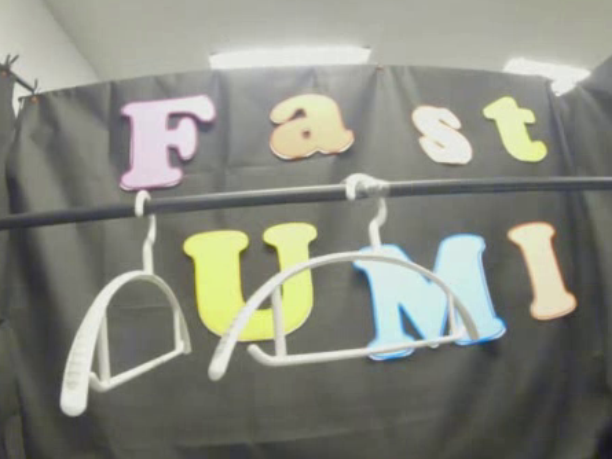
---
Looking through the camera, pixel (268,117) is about 1369 mm away.
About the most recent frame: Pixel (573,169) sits 1352 mm from the camera.
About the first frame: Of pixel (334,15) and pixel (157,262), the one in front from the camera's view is pixel (157,262).
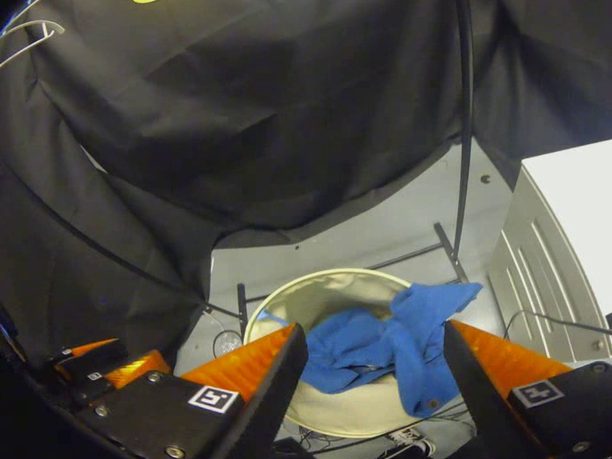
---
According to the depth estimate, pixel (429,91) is 759 mm from the camera.
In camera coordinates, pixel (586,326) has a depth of 218 mm.
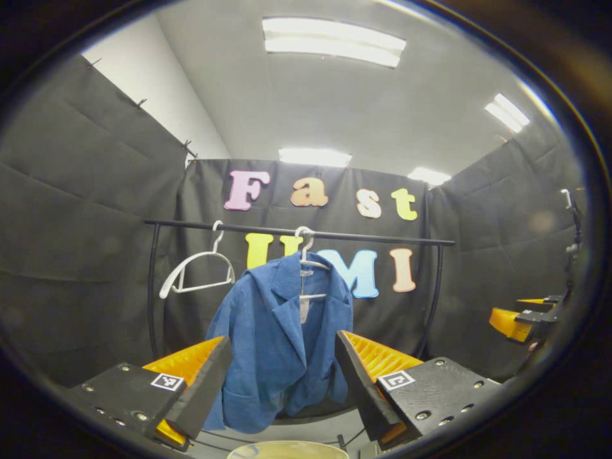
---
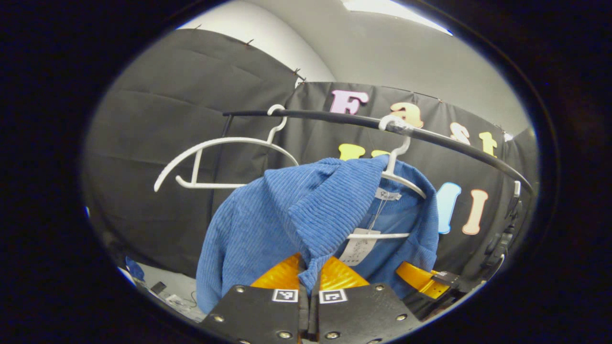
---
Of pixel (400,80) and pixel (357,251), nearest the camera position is pixel (357,251).
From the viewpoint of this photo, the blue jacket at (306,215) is 132 mm away.
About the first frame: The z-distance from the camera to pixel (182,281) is 1158 mm.
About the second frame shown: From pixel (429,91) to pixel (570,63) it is 484 mm.
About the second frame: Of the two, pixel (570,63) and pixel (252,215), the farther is pixel (252,215).
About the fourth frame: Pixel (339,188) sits 149 mm from the camera.
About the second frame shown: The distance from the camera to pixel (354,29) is 566 mm.
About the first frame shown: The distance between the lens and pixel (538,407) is 1062 mm.
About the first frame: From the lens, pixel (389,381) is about 1050 mm away.
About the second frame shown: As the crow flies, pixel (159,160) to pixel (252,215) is 403 mm.
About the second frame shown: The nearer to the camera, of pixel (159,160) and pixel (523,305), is pixel (523,305).
